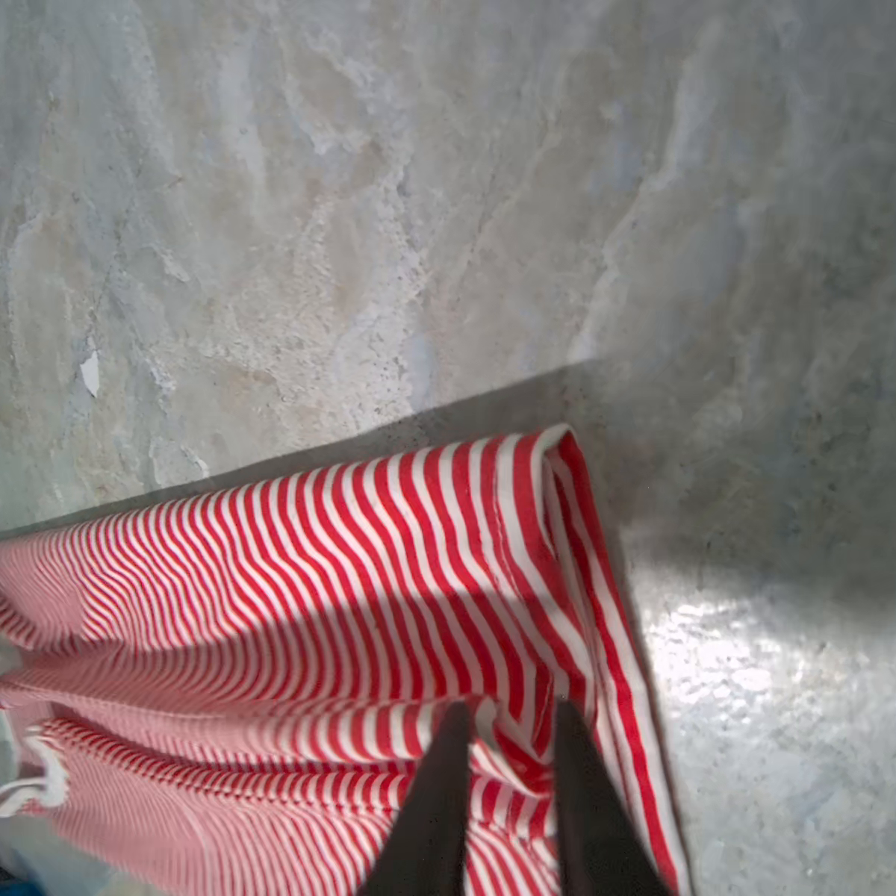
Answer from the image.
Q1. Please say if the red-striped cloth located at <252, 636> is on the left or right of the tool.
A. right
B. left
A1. B. left

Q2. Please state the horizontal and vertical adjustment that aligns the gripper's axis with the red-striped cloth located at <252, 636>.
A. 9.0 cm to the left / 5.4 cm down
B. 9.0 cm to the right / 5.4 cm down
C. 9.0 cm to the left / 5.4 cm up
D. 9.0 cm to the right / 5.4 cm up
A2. A. 9.0 cm to the left / 5.4 cm down

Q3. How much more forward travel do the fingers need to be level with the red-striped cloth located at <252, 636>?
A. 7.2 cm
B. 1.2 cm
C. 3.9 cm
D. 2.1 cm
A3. A. 7.2 cm

